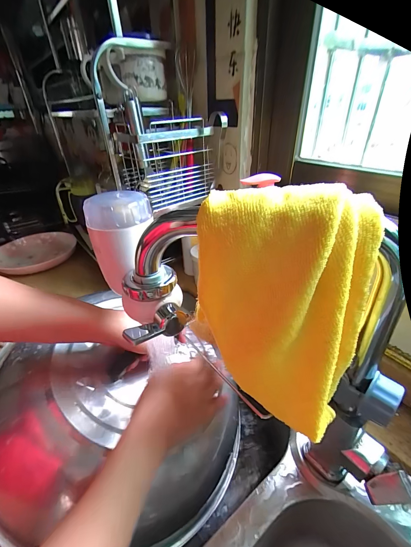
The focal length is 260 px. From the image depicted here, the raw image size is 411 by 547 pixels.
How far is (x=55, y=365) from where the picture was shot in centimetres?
31.9

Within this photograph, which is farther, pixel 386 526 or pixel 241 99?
pixel 241 99

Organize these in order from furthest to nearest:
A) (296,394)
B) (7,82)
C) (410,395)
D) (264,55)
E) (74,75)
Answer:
(7,82) > (74,75) > (264,55) > (410,395) > (296,394)

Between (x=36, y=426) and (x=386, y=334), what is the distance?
38.0cm

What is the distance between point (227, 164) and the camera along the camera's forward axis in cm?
49.0

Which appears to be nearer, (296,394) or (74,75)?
(296,394)

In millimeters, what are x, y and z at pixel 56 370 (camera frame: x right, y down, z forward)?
(-185, 120, 319)

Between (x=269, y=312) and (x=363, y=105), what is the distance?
0.719 m

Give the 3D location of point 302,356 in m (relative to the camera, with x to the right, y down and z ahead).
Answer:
(0.066, 0.056, 0.175)

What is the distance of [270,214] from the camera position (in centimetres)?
16.1

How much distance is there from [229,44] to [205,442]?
59.2cm

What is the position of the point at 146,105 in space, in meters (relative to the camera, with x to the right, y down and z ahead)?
(-0.106, -0.301, 0.460)

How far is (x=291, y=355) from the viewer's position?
0.582 feet

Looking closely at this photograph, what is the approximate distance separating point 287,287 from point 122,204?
160 millimetres

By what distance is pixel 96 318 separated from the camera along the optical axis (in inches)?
10.85

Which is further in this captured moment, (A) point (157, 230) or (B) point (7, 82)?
(B) point (7, 82)

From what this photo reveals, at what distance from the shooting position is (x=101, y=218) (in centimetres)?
22.7

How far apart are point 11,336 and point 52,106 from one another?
61.5 cm

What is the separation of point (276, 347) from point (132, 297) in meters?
0.125

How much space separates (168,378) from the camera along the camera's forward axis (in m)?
0.302

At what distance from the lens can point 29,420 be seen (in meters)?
0.301

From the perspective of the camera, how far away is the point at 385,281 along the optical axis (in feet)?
0.616

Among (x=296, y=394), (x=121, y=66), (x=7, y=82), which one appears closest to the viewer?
(x=296, y=394)
